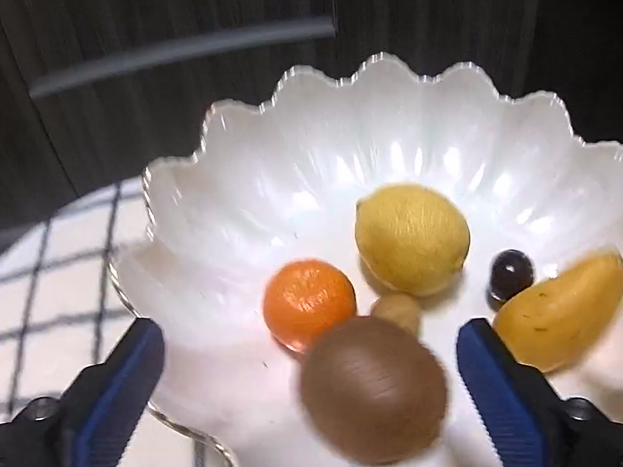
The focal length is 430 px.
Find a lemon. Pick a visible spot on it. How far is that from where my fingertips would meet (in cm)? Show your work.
Where the fingertips would meet: pixel (309, 320), depth ≈ 13.1 cm
Lemon: pixel (412, 239), depth ≈ 19.6 cm
Ahead = object depth − fingertip depth = 19.6 − 13.1 = 6.5 cm
Right of the fingertips ≈ 4.9 cm
Down from the fingertips ≈ -2.1 cm
Total distance = √(ahead² + right² + down²) = √(6.5² + 4.9² + (-2.1)²) = 8.4 cm
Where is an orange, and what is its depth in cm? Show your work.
Location: (310, 301)
Edge pixels: (267, 327), (343, 273)
Apparent size = √((343 − 267)² + (327 − 273)²) = 93 px
True size ≈ 4.4 cm
Distance from the camera = focal length × true size ÷ apparent size = 430 × 4.4 ÷ 93 = 20.3 cm
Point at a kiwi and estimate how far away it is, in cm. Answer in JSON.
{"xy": [374, 389], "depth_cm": 14.8}
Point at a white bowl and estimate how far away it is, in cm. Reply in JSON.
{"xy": [246, 168], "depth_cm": 26.4}
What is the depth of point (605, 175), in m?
0.213
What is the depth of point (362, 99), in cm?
29.3
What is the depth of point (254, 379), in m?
0.195
